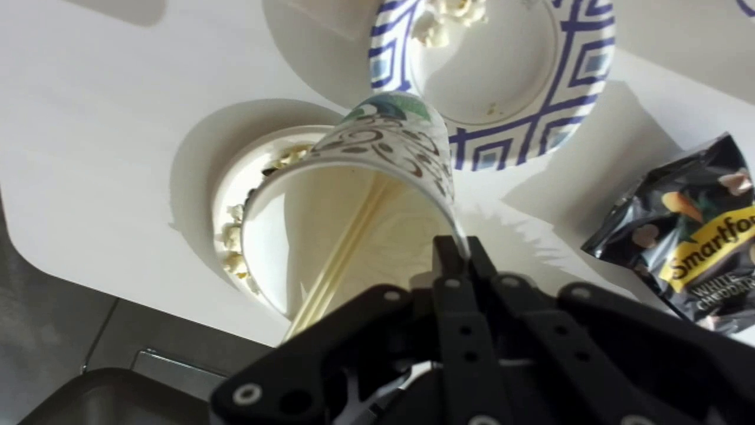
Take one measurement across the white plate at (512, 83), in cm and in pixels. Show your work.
True size ≈ 14.5 cm
Edges: (372, 85), (604, 85)
Size in pixels = 604 − 372 = 232 px
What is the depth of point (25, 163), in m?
0.41
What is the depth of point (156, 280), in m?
0.46
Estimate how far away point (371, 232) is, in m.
0.20
